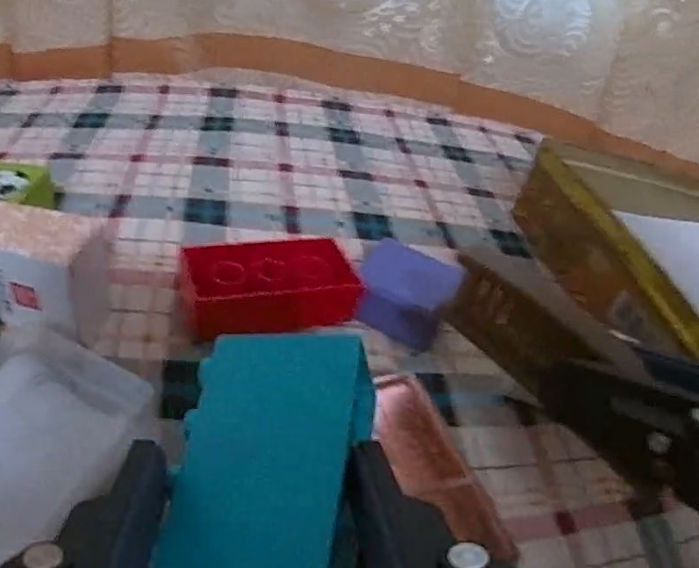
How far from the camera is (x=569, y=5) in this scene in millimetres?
381

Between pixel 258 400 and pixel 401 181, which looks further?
pixel 401 181

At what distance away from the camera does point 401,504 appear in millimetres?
95

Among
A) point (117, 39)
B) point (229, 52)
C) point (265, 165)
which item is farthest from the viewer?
point (229, 52)

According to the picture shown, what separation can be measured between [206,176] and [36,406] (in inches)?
6.94

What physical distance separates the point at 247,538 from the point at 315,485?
18mm

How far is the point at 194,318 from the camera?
17.6 cm

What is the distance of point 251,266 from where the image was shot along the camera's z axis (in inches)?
7.99

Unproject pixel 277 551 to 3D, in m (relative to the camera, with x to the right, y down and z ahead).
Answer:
(-0.013, 0.053, 0.096)

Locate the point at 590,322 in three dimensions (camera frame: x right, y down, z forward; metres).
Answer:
(0.070, 0.010, 0.144)

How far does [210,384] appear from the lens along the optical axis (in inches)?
4.82

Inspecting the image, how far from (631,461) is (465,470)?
0.051 meters

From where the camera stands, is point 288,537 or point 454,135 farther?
point 454,135

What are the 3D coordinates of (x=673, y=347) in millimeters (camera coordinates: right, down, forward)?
(141, 24, 200)

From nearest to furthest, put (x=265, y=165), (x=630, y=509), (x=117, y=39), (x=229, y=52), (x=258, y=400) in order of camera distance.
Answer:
1. (x=258, y=400)
2. (x=630, y=509)
3. (x=265, y=165)
4. (x=117, y=39)
5. (x=229, y=52)

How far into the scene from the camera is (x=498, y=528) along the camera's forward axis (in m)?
0.135

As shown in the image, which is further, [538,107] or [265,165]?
[538,107]

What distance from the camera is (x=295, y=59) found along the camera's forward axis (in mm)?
399

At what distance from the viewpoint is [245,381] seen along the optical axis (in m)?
0.122

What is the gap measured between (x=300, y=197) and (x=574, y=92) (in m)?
0.315

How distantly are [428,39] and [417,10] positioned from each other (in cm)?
2.7

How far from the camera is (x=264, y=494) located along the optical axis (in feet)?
0.341

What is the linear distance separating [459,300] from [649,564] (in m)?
0.121
